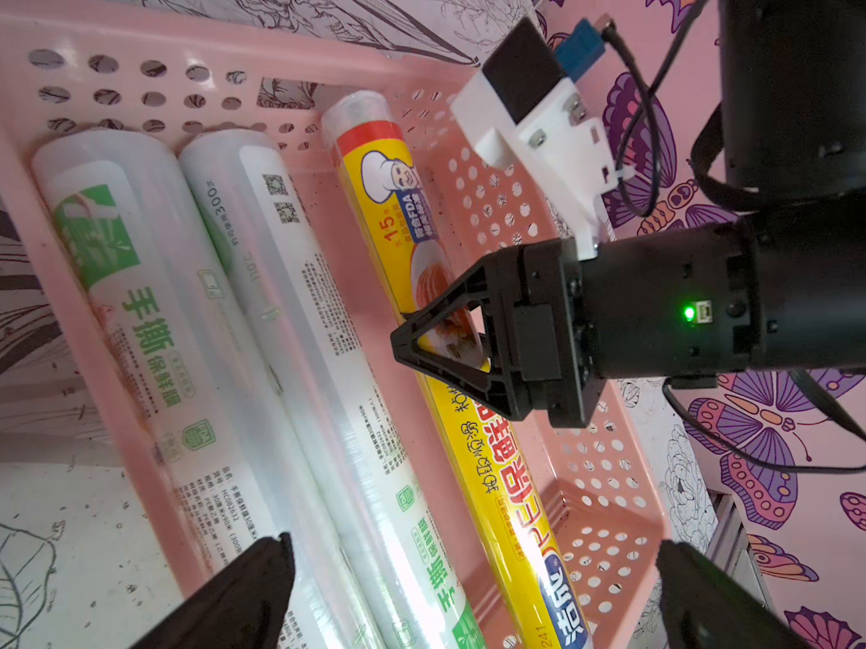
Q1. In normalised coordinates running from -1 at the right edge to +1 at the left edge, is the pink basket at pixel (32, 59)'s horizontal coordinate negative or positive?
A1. Positive

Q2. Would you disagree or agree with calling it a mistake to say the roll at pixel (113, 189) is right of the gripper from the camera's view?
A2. Agree

